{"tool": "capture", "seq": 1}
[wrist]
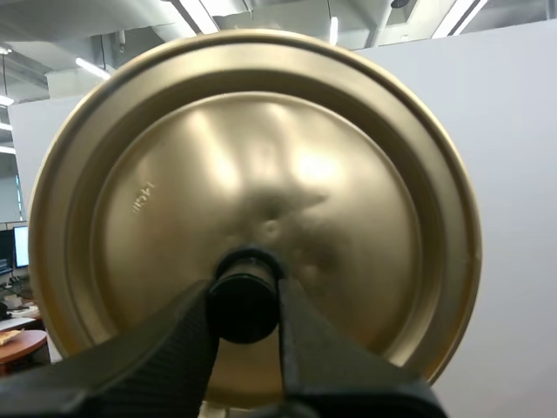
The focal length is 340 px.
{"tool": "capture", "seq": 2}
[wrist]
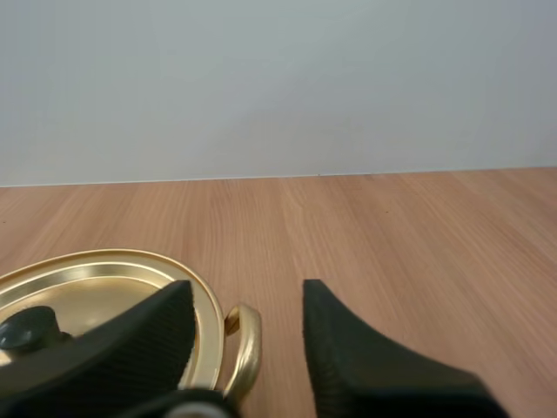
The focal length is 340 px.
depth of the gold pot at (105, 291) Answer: Roughly 22.0 cm from the viewpoint.
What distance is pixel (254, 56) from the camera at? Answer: It's about 40.3 cm away.
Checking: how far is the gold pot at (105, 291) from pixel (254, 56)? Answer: That's roughly 31.1 cm.
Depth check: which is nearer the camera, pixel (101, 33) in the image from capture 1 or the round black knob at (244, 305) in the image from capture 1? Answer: The nearer one is the round black knob at (244, 305) in the image from capture 1.
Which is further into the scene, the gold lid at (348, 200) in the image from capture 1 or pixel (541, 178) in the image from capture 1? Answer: I'd go with pixel (541, 178) in the image from capture 1.
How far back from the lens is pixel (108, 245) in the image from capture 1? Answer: It's 14.7 cm away.
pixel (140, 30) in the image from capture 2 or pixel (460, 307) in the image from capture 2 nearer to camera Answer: That would be pixel (460, 307) in the image from capture 2.
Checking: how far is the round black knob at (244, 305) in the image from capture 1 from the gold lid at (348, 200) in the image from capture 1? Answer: Looks like 6.3 cm.
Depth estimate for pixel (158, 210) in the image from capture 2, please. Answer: It's about 41.7 cm away.
